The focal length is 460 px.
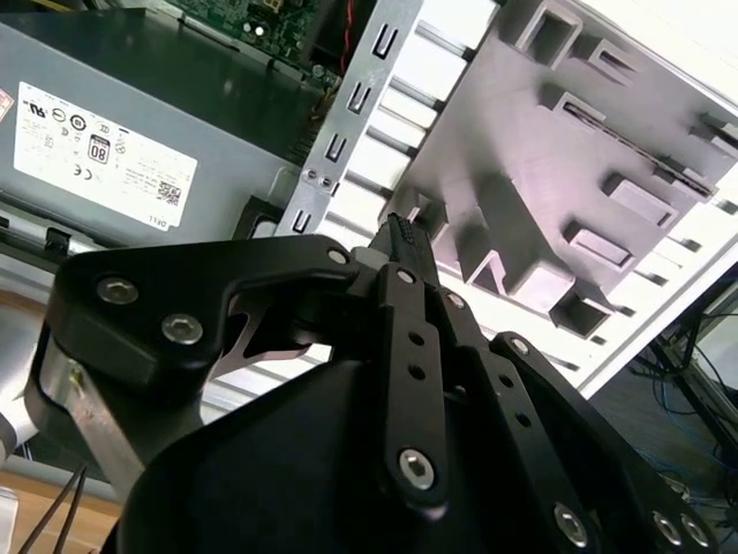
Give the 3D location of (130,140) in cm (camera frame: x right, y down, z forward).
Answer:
(-10.5, -5.9, 20.1)

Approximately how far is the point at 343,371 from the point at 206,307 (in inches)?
1.08

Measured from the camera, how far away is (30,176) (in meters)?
0.211

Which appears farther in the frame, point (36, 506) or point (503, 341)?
point (36, 506)

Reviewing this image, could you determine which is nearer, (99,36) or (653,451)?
(99,36)

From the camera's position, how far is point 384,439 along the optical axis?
0.065 metres

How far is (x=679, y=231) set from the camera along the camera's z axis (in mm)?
383

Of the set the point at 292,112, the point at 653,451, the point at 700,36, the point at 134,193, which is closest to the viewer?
the point at 134,193

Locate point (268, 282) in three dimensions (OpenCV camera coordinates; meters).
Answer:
(-0.021, 0.002, 0.095)

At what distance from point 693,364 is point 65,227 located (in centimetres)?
136.4

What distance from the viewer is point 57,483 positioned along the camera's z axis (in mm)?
858

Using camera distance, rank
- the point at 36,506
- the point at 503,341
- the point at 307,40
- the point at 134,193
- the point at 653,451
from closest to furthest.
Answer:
the point at 503,341
the point at 307,40
the point at 134,193
the point at 36,506
the point at 653,451

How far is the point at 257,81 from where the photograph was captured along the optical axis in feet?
0.926

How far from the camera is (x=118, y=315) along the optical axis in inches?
2.78

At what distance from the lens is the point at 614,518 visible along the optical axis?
8.2 cm

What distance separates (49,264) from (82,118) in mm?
75

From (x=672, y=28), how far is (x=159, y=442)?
1.264ft

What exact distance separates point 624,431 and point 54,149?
1939 mm

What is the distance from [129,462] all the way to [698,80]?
40.7 cm

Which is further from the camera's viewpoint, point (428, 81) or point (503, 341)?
point (428, 81)

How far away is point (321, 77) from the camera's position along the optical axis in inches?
12.42

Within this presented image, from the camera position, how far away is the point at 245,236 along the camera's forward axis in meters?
0.211

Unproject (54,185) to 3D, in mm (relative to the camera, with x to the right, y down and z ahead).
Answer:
(-147, -42, 213)
